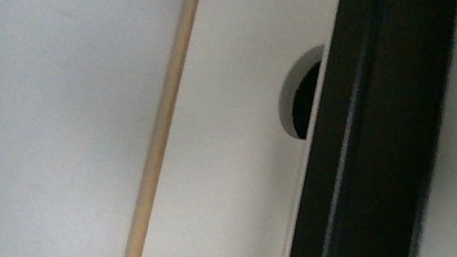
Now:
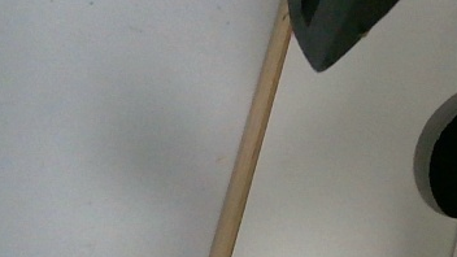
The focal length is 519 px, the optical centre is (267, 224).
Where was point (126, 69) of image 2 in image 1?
[59, 45]
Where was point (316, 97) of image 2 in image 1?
[214, 65]
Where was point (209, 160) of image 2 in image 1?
[133, 120]
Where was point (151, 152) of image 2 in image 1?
[84, 113]
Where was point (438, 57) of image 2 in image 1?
[293, 28]
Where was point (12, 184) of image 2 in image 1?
out of view
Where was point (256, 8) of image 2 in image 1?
out of view
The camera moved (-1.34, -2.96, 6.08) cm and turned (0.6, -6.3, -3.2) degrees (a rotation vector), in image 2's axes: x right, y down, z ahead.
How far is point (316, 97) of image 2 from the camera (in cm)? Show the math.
In image 1: (214, 65)
Lens distortion: small
With the camera's turn undone = (214, 65) rotated by (-0.6, 6.3, 3.2) degrees = (280, 70)
Parallax in x = 280 − 316 = -36 px
Pixels from centre = 280 − 267 = 13 px
Depth = (focal length × move right − pixels from centre × move ahead) / parallax = (519 × (-1.34) − 13 × 6.08) / (-36) = (-695.46 − 79.04) / (-36) = -774.5 / (-36) = 21.5 cm
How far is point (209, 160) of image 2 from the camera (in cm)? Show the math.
In image 1: (133, 120)
Lens distortion: small
With the camera's turn undone = (133, 120) rotated by (-0.6, 6.3, 3.2) degrees = (198, 122)
Parallax in y = 122 − 160 = -38 px
Pixels from centre = 122 − 224 = -102 px
Depth = (focal length × move down − pixels from centre × move ahead) / parallax = (519 × (-2.96) − (-102) × 6.08) / (-38) = (-1536.24 − (-620.16)) / (-38) = -916.08 / (-38) = 24.1 cm
